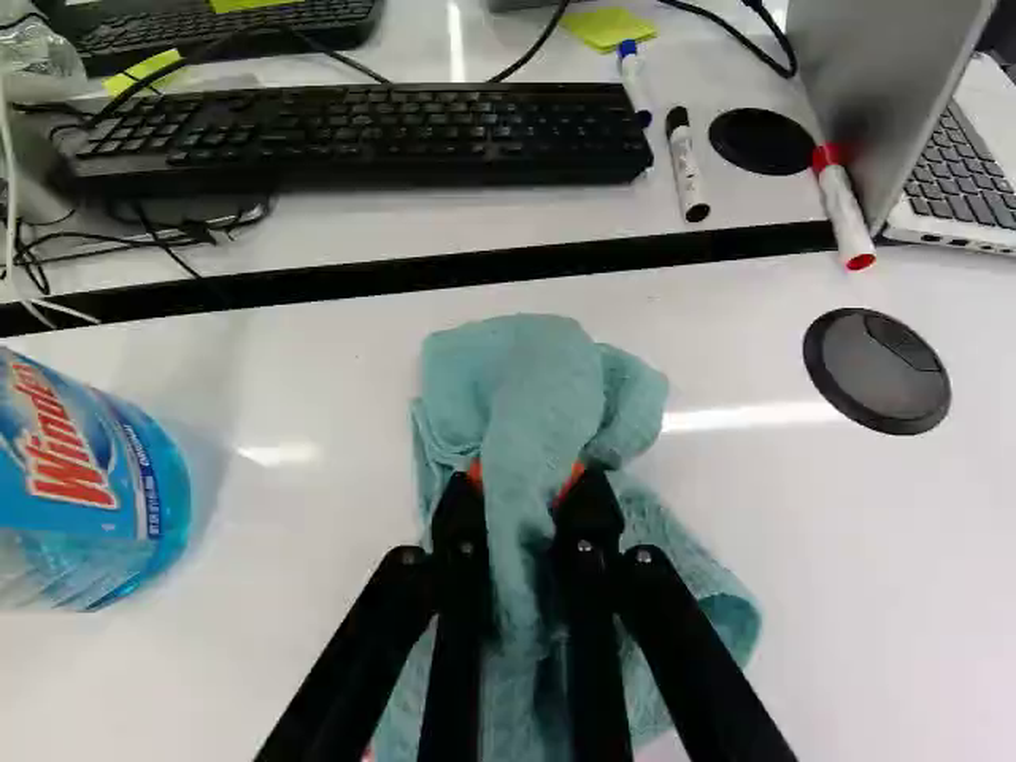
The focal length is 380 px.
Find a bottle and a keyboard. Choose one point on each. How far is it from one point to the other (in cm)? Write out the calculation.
Bottle: pixel (92, 477), depth: about 15.4 cm
Keyboard: pixel (378, 134), depth: about 28.3 cm
Offset in the image plane: about 24.2 cm
Depth offset = 28.3 - 15.4 = 12.9 cm
Distance = sqrt(offset in the image plane^2 + depth offset^2) = sqrt(24.2^2 + 12.9^2) = 27.4 cm
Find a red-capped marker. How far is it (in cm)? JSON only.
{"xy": [854, 245], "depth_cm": 25.6}
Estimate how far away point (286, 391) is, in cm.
23.3
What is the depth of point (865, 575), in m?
0.189
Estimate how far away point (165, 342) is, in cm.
24.9
